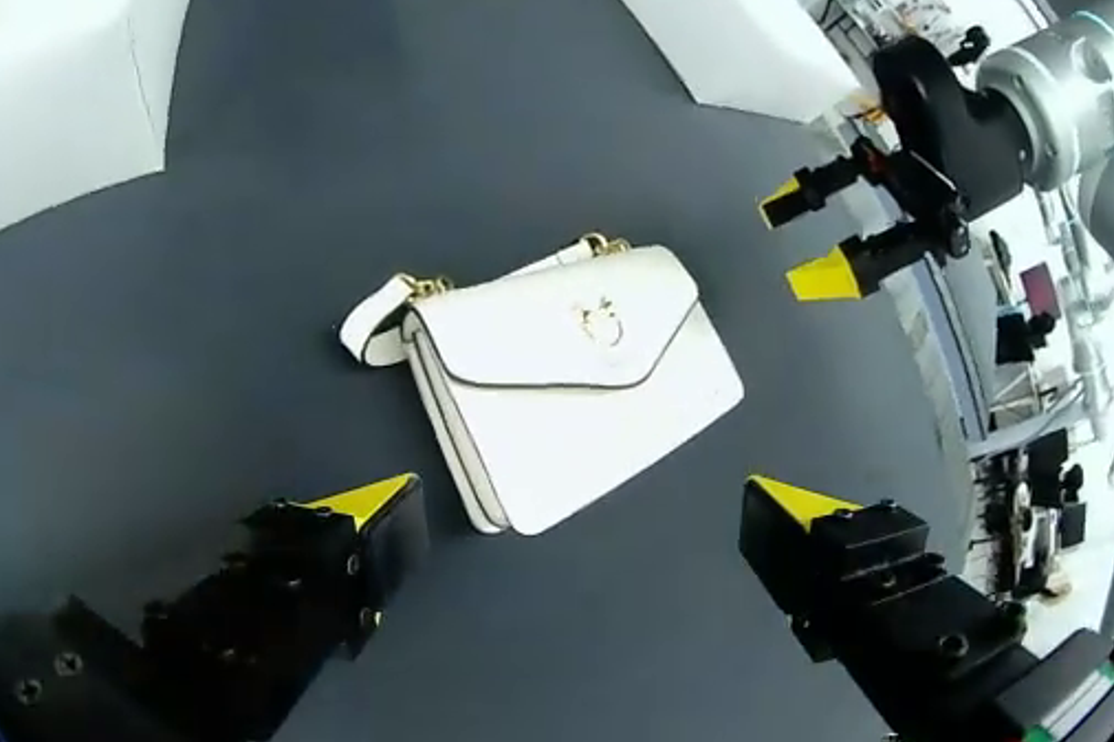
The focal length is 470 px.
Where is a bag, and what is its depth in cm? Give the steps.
Location: (573, 371)
Opposite edges: (495, 279), (632, 477)
Apparent span = sqrt((632 - 495)^2 + (477 - 279)^2) = 241 px
Physical span ≈ 13.7 cm
Distance from the camera = focal length * physical span / apparent span = 470 * 13.7 / 241 = 26.7 cm
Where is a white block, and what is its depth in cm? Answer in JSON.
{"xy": [729, 29], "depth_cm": 49.4}
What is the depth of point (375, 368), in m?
0.260
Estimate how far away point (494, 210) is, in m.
0.344
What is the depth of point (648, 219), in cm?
42.8
